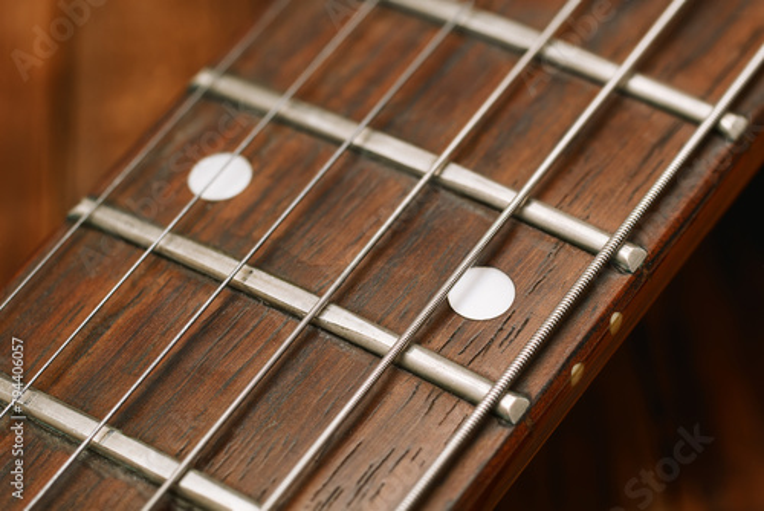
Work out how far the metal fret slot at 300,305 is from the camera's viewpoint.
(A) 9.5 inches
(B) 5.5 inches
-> B
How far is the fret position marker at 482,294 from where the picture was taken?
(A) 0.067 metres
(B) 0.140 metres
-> B
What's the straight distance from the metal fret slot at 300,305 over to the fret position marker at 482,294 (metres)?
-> 0.018 metres
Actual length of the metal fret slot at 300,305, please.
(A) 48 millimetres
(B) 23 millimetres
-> A
